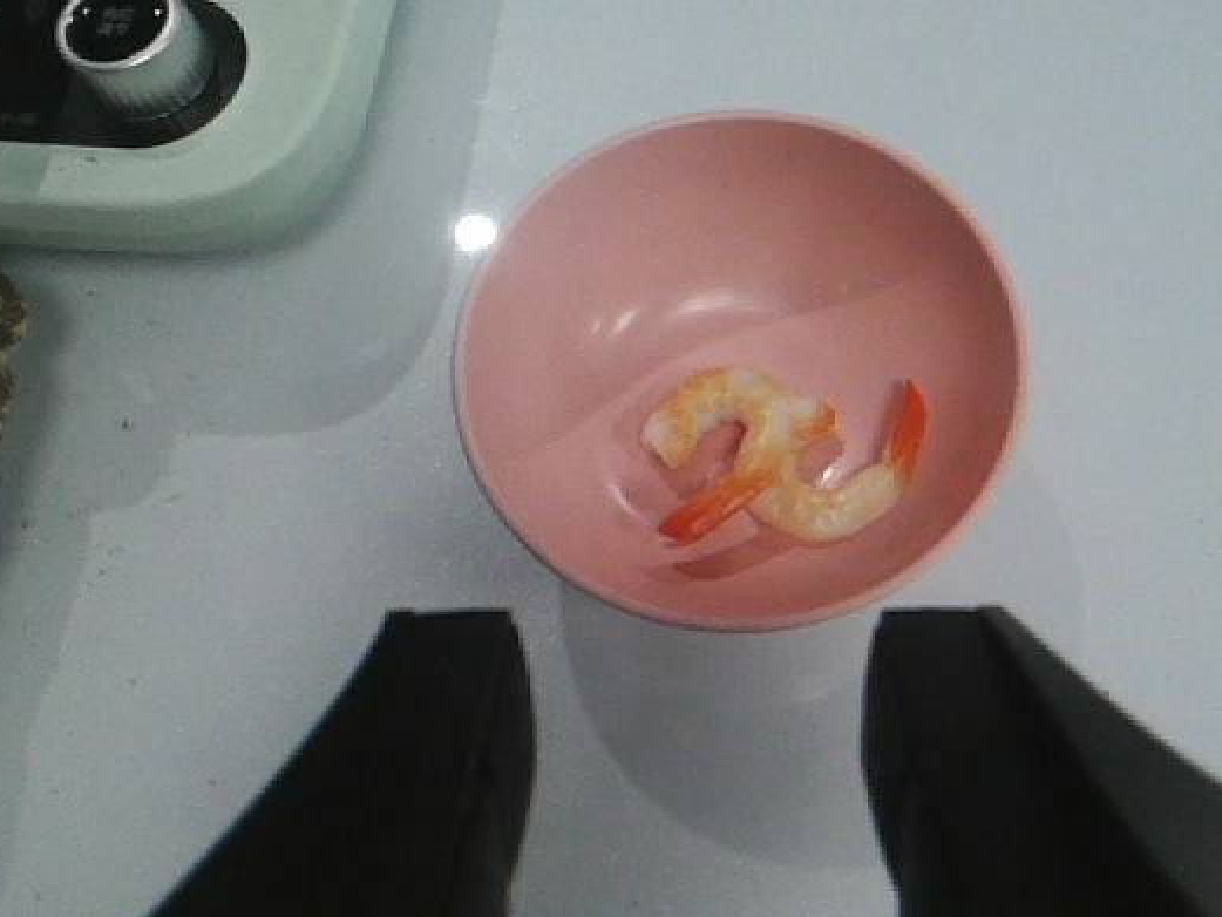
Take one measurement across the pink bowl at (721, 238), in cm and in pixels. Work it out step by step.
Actual size ≈ 13.2 cm
Opposite edges: (456, 371), (1021, 371)
Size in the image = 1021 - 456 = 565 px
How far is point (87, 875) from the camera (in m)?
0.29
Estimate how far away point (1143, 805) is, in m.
0.08
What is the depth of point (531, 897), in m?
0.28
